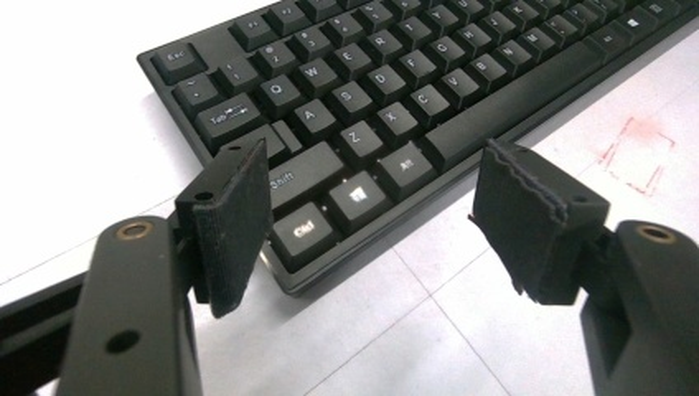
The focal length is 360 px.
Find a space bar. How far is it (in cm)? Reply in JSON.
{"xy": [452, 142], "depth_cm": 14.7}
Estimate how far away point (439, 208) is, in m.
0.153
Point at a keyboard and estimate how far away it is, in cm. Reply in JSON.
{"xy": [376, 86], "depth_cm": 15.6}
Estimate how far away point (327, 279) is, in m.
0.135
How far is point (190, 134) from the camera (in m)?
0.142
